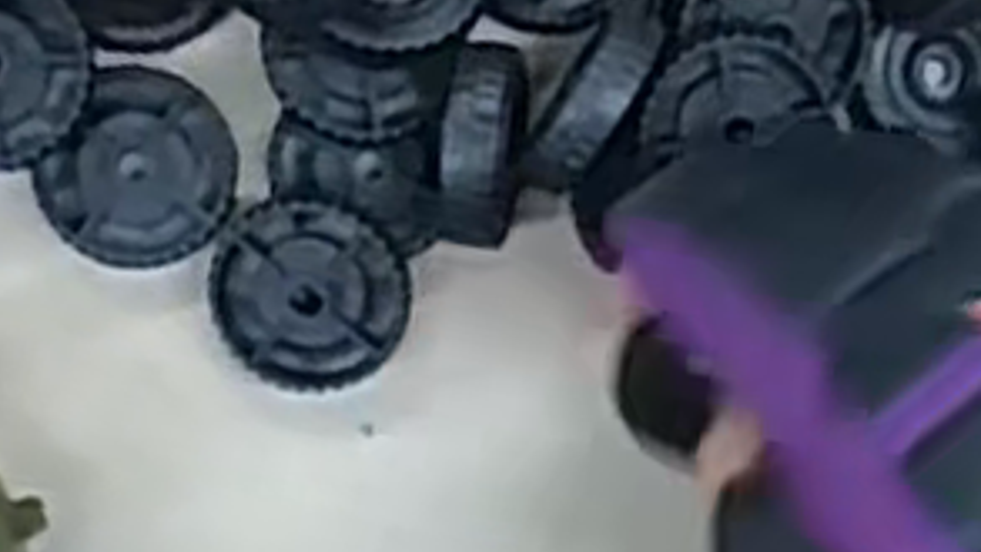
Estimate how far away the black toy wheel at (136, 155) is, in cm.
48.6
